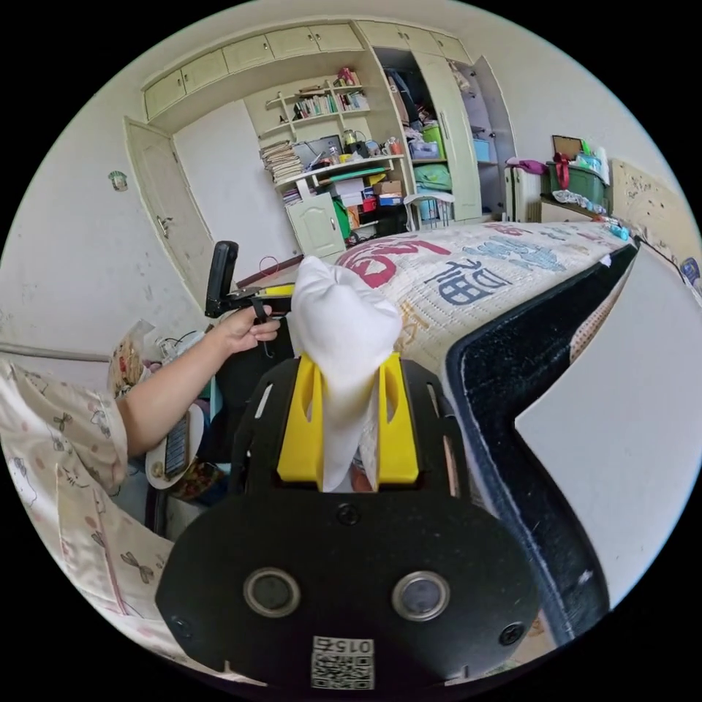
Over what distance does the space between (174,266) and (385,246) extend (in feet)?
5.301

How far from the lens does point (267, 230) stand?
1869 millimetres

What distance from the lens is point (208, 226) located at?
163.4 cm

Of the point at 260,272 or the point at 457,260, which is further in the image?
the point at 260,272

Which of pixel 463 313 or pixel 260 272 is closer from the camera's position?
pixel 463 313

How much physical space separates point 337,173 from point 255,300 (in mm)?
1811

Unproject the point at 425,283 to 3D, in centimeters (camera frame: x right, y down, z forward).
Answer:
(9.1, -8.8, 23.7)

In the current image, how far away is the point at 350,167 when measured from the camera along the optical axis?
135.1 cm

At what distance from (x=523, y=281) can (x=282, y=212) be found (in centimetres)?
230.8

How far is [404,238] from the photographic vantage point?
0.344 metres

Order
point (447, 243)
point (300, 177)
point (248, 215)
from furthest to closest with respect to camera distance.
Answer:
point (248, 215) → point (300, 177) → point (447, 243)

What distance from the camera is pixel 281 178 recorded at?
1.223 metres

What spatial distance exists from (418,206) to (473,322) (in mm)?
1939

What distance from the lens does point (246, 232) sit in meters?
1.818

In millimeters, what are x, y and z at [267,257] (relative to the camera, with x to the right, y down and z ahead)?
(-952, -1091, 2069)

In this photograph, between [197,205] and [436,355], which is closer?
[436,355]

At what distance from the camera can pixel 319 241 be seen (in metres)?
1.622

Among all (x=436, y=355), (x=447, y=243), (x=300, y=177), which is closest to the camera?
(x=436, y=355)

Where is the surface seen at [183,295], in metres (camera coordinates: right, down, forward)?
(-1.224, -0.430, 1.176)

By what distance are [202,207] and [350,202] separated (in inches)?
60.99

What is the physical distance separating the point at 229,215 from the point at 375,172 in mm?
1500

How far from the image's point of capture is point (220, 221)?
1.647m

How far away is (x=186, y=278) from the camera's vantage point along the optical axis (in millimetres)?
1232
